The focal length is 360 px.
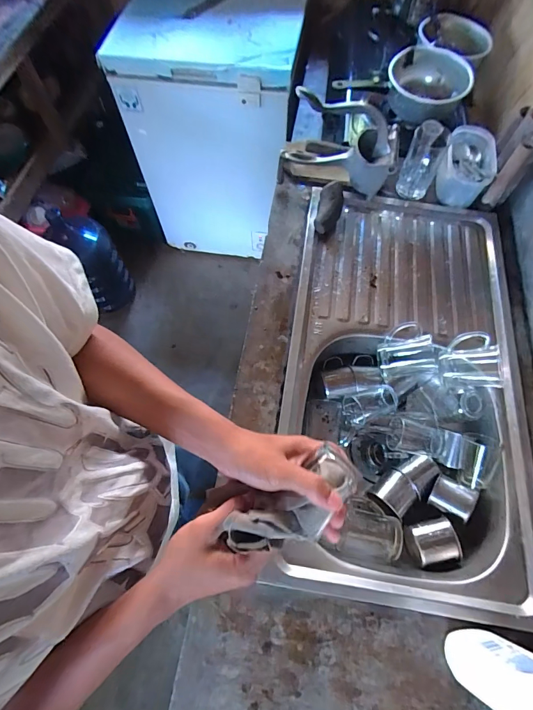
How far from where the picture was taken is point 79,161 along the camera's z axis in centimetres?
160.3

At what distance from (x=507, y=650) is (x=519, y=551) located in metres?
0.143

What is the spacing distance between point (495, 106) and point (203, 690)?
150.1 cm

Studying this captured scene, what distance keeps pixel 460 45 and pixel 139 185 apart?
1.285 metres

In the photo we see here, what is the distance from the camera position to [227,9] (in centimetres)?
113.0

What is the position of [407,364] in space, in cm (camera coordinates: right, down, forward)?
(25.3, 1.8, 64.9)

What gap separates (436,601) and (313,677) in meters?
0.189

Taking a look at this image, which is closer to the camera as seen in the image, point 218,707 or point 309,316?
point 218,707

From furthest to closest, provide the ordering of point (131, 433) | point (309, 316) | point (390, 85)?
point (390, 85)
point (309, 316)
point (131, 433)

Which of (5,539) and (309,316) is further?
(309,316)

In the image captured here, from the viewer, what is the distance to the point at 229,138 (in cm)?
130.0

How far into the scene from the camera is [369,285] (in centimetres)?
70.6

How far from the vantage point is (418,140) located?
2.496ft

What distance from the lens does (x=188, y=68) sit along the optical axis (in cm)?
109.2

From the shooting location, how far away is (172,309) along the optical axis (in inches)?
67.01

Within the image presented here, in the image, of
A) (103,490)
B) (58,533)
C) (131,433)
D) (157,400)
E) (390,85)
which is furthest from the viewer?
(390,85)

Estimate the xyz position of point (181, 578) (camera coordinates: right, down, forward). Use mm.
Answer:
(-77, 204, 330)

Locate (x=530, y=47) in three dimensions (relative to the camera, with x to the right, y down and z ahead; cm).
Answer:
(69.8, -81.3, 95.7)

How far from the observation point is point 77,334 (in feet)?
1.242

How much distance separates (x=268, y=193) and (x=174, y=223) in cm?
56.3

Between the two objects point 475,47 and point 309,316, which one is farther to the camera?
point 475,47

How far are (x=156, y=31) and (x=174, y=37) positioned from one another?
0.197ft

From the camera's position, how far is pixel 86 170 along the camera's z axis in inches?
63.78
